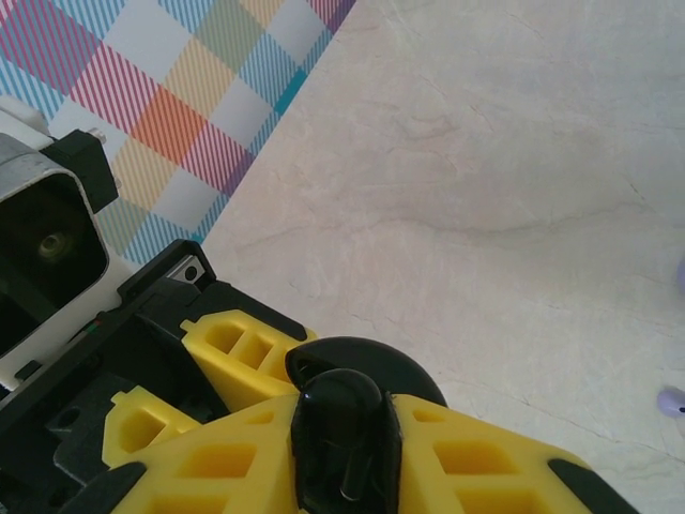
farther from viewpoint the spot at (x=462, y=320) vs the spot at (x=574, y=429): the spot at (x=462, y=320)
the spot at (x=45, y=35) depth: 0.514 m
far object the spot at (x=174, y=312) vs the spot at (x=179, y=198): the spot at (x=179, y=198)
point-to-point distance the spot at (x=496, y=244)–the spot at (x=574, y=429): 0.165 m
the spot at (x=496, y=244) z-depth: 0.390 m
